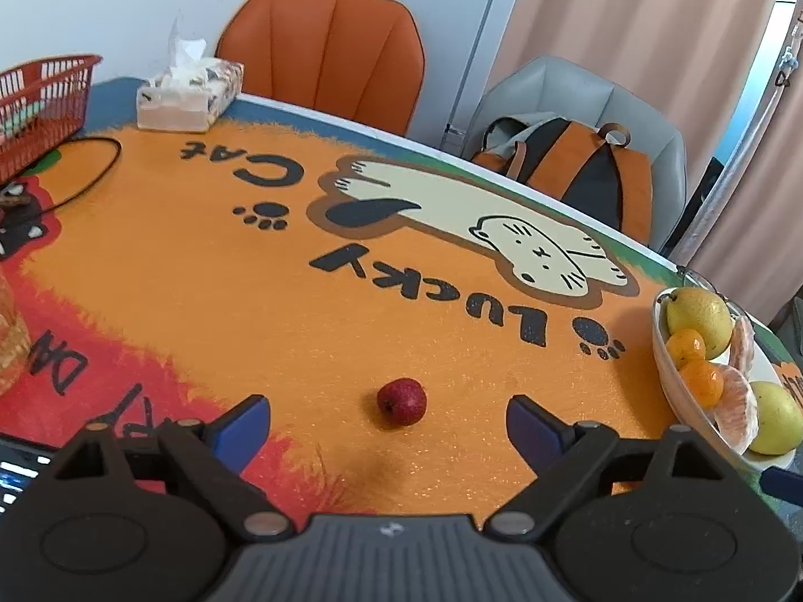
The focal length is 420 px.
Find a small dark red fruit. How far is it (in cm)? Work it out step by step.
Location: (401, 399)
Edge pixels: (392, 381), (413, 423)
Apparent size = √((413 − 392)² + (423 − 381)²) = 47 px
Real size ≈ 2.4 cm
Depth = focal length × real size / apparent size = 420 × 2.4 / 47 = 21.4 cm
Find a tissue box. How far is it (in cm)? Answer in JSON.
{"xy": [184, 100], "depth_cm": 36.6}
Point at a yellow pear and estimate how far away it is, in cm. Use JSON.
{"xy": [700, 309], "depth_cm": 28.8}
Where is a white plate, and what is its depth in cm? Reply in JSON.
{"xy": [691, 414], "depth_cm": 23.3}
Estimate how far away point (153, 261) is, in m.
0.252
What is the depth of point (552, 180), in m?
0.671
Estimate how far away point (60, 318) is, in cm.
19.7
